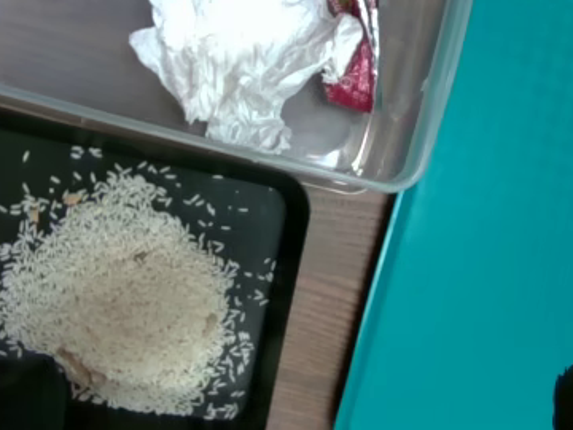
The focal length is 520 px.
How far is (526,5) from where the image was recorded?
1.249 ft

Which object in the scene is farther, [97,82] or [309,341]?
[309,341]

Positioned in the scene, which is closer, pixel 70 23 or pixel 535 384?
pixel 70 23

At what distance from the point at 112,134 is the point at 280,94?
0.114m

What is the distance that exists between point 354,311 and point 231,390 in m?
0.102

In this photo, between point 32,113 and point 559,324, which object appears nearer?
point 32,113

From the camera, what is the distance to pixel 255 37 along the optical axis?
1.075 ft

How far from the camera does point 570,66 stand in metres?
0.387

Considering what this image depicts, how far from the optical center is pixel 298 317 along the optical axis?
370mm

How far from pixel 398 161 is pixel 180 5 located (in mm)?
164

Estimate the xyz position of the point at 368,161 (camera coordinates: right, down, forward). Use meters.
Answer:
(0.059, -0.038, 0.365)

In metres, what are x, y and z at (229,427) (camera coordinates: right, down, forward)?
(-0.038, 0.146, 0.361)

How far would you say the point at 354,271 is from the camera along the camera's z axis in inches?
14.73

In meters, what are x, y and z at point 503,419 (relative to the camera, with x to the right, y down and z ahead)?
(0.167, 0.157, 0.391)

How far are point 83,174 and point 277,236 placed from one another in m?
0.135

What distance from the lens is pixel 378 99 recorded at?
1.178 feet

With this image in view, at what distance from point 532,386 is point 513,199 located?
0.477 ft

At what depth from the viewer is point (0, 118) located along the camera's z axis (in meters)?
0.335

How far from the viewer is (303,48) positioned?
33.1 centimetres

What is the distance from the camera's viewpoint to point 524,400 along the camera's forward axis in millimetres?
392

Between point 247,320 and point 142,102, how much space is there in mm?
164
